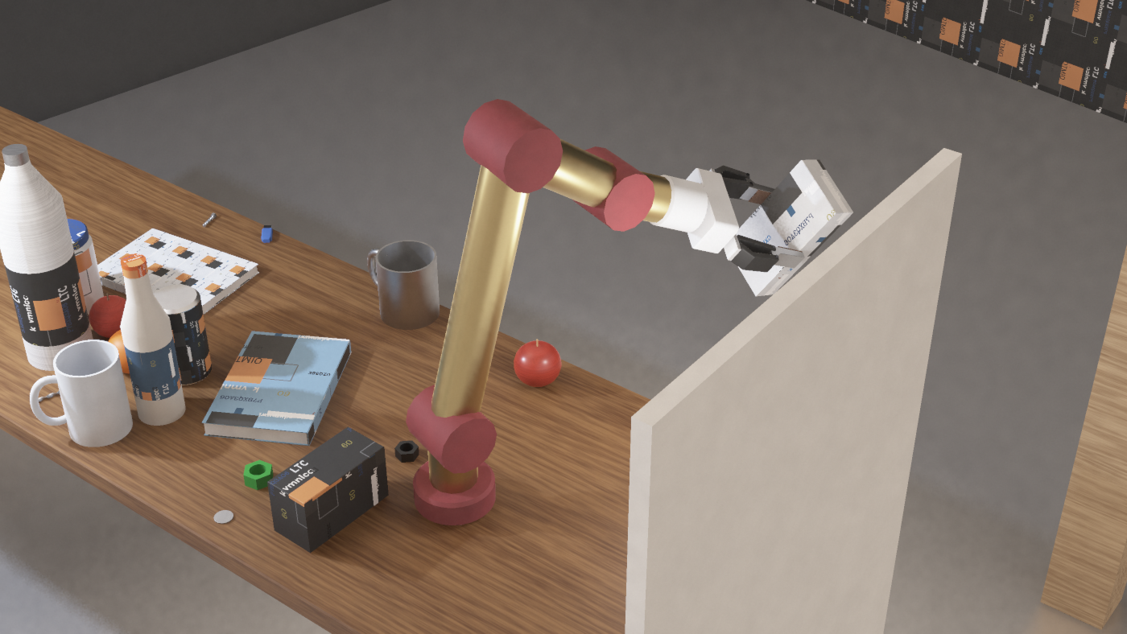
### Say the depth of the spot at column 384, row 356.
It's 6.9 feet away.

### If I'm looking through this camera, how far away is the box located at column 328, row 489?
Estimated at 5.8 feet.

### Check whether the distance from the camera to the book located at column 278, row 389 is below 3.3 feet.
No

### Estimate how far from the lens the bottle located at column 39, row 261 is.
It's about 6.5 feet away.

